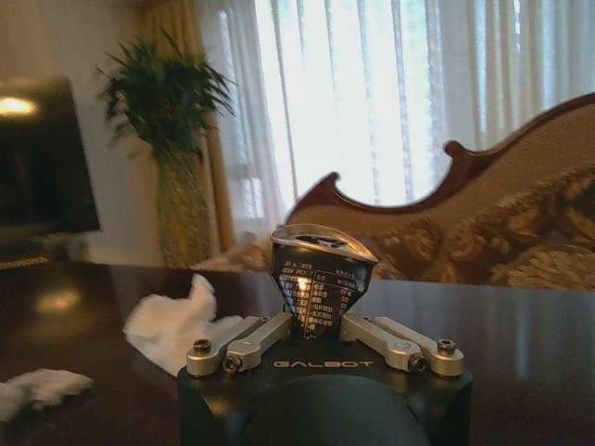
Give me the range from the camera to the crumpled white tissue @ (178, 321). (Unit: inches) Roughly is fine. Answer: Estimated at 11 in.
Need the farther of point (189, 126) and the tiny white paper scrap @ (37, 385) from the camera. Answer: Farther: point (189, 126)
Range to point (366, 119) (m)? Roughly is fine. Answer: Roughly 2.18 m.
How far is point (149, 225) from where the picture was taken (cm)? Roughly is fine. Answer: About 282 cm.
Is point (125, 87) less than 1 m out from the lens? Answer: no
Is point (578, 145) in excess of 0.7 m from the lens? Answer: yes
